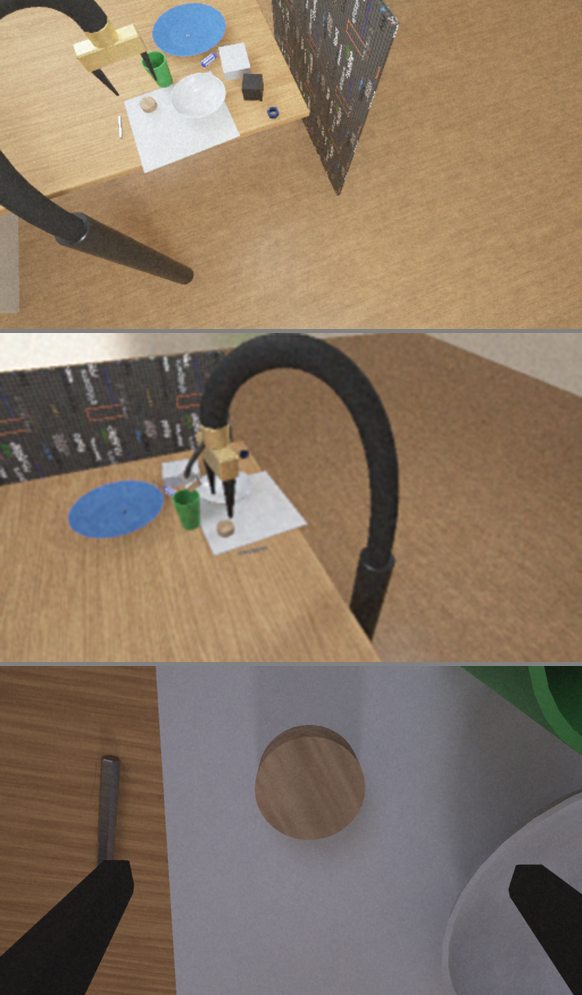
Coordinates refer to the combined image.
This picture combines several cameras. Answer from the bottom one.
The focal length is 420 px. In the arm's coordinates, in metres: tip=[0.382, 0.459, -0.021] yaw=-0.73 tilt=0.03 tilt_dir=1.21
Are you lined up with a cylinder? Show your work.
Cylinder: at (308, 783)
Where the gripper would land: (313, 786)
Gap right in the picture ≈ -0.001 m
Gap up in the picture ≈ 0.001 m
Picture right, in the arm's axes = (cos(yaw), sin(yaw)) = (cos(-0.73), sin(-0.73)) = (0.745, -0.667)
Picture up, in the arm's axes = (-sin(yaw), cos(yaw)) = (0.667, 0.745)
Move = gap right × picture right + gap up × picture up = -0.001 × (0.745, -0.667) + 0.001 × (0.667, 0.745) = (0.000, 0.001) m
Goal = tip + move = (0.382, 0.459) + (0.000, 0.001) = (0.382, 0.460) m
Distance to move = √(0.000² + 0.001²) = 0.001 m
Lined up (within 0.02 m)? 0.001 < 0.02, so yes
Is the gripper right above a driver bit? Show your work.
Driver bit: at (108, 807)
Where the gripper would land: (313, 786)
Gap right in the picture ≈ -0.099 m
Gap up in the picture ≈ -0.019 m
Picture right, in the arm's axes = (cos(yaw), sin(yaw)) = (cos(-0.73), sin(-0.73)) = (0.745, -0.667)
Picture up, in the arm's axes = (-sin(yaw), cos(yaw)) = (0.667, 0.745)
Move = gap right × picture right + gap up × picture up = -0.099 × (0.745, -0.667) + (-0.019) × (0.667, 0.745) = (-0.086, 0.052) m
Goal = tip + move = (0.382, 0.459) + (-0.086, 0.052) = (0.296, 0.511) m
Distance to move = √((-0.086)² + 0.052²) = 0.100 m
Lined up (within 0.02 m)? 0.100 ≥ 0.02, so no
